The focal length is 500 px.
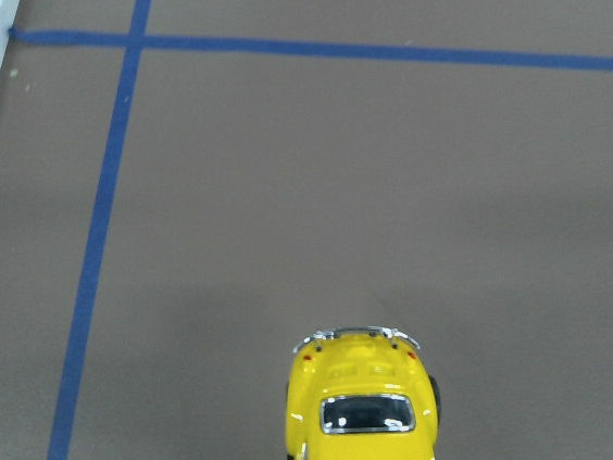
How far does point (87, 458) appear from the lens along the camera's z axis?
0.259 m

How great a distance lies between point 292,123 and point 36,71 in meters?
0.169

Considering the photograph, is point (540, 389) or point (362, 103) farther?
point (362, 103)

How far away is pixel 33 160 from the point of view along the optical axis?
1.010 ft

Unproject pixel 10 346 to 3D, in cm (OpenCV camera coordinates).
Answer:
(-16.0, 6.3, 27.7)

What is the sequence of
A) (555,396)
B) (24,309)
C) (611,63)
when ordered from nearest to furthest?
(555,396) < (24,309) < (611,63)

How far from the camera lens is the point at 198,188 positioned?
0.300 m

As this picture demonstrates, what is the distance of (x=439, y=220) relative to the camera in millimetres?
289

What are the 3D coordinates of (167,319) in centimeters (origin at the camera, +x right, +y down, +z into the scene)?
(-7.6, 4.9, 27.8)

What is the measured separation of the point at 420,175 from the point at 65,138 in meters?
0.217

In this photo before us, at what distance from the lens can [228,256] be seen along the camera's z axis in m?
0.287

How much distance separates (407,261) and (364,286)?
2.8 centimetres

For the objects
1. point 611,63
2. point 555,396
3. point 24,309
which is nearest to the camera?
point 555,396

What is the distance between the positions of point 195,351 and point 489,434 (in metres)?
0.160

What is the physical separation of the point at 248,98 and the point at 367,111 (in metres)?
0.075

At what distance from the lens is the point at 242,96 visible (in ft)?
1.038

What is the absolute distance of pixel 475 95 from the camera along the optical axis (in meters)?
0.313

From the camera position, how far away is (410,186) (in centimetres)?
29.6

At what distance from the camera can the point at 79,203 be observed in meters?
0.299

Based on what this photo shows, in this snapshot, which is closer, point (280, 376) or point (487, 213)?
point (280, 376)

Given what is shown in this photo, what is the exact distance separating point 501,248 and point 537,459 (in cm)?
11.1

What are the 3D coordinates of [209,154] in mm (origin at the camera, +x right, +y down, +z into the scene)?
(-59, -46, 306)
